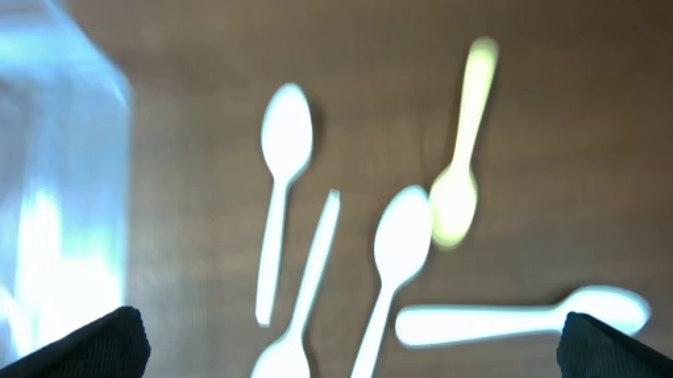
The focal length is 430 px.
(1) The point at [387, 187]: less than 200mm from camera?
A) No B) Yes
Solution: A
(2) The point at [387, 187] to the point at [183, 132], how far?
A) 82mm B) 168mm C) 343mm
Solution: B
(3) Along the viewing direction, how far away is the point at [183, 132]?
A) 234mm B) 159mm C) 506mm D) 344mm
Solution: D
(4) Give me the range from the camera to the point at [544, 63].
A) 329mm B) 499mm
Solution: A
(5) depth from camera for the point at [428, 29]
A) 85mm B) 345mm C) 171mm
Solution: B
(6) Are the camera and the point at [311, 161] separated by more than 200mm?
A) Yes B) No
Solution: A
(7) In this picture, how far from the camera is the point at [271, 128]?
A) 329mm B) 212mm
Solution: A
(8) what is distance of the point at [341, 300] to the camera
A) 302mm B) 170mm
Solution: A
